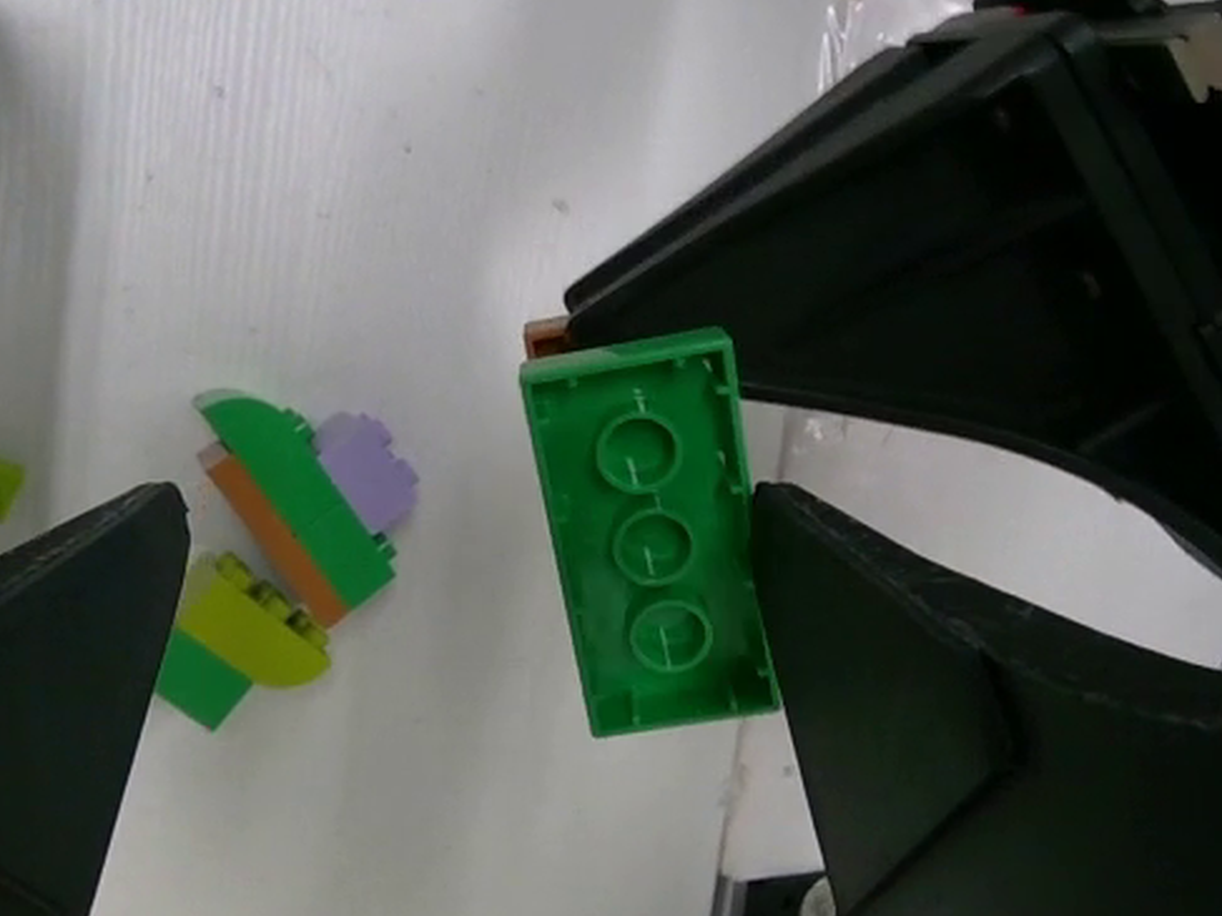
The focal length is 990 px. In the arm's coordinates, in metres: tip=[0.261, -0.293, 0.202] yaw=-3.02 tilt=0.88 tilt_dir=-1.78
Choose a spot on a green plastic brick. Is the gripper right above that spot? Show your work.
Green plastic brick: at (633, 422)
Where the gripper would land: (290, 420)
Offset right in the picture ~ 0.025 m
Offset up in the picture ~ 0.013 m
Picture right, in the arm's axes = (cos(yaw), sin(yaw)) = (cos(-3.02), sin(-3.02)) = (-0.993, -0.121)
Picture up, in the arm's axes = (-sin(yaw), cos(yaw)) = (0.121, -0.993)
Move = offset right * picture right + offset up * picture up = 0.025 * (-0.993, -0.121) + 0.013 * (0.121, -0.993) = (-0.023, -0.016) m
Target = tip + move = (0.261, -0.293) + (-0.023, -0.016) = (0.238, -0.309) m
Length of the move = sqrt((-0.023)**2 + (-0.016)**2) = 0.028 m
Lined up (within 0.02 m)? 0.028 >= 0.02, so no
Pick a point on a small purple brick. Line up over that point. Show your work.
Small purple brick: at (377, 483)
Where the gripper would land: (290, 420)
Offset right in the picture ~ 0.028 m
Offset up in the picture ~ -0.021 m
Picture right, in the arm's axes = (cos(yaw), sin(yaw)) = (cos(-3.02), sin(-3.02)) = (-0.993, -0.121)
Picture up, in the arm's axes = (-sin(yaw), cos(yaw)) = (0.121, -0.993)
Move = offset right * picture right + offset up * picture up = 0.028 * (-0.993, -0.121) + (-0.021) * (0.121, -0.993) = (-0.030, 0.017) m
Target = tip + move = (0.261, -0.293) + (-0.030, 0.017) = (0.231, -0.276) m
Length of the move = sqrt((-0.030)**2 + 0.017**2) = 0.034 m
Lined up to begin with (within 0.02 m)? 0.034 >= 0.02, so no
